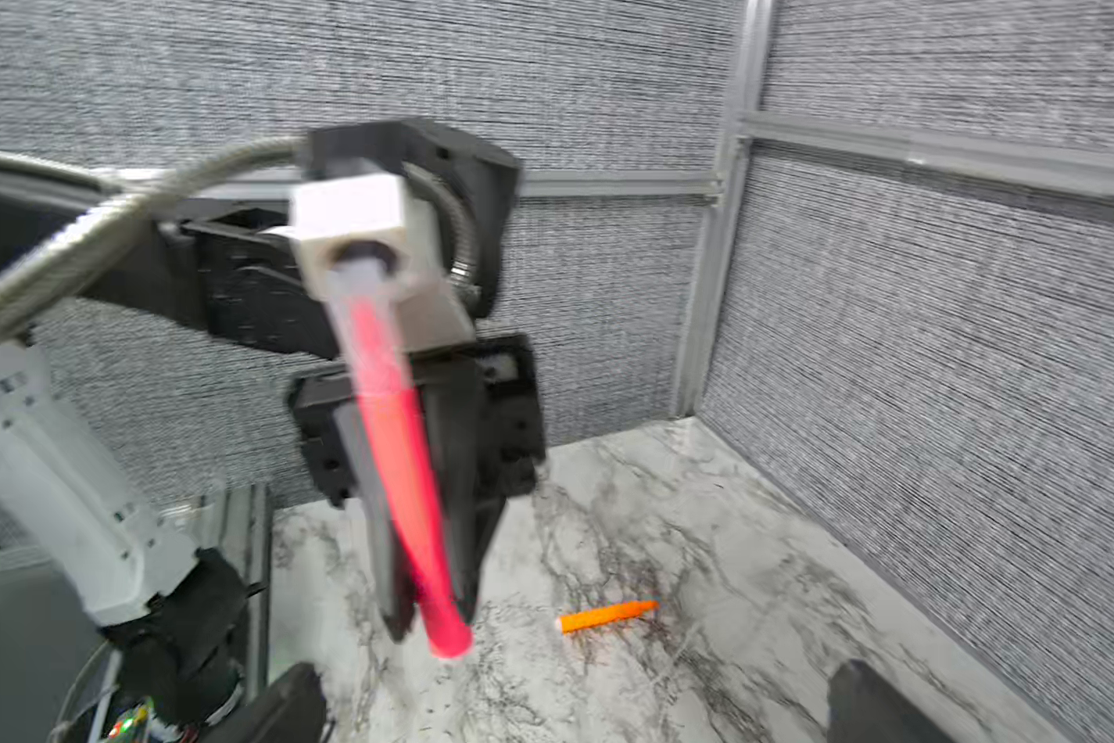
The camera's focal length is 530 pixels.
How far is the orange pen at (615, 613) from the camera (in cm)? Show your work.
True span: about 11.5 cm
Opposite edges: (559, 625), (656, 605)
Span in pixels = sqrt((656 - 559)^2 + (625 - 605)^2) = 99 px
Distance = focal length * true span / span in pixels = 530 * 11.5 / 99 = 61.6 cm
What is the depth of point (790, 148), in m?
0.79
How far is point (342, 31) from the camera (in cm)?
58.4
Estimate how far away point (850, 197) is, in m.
0.71
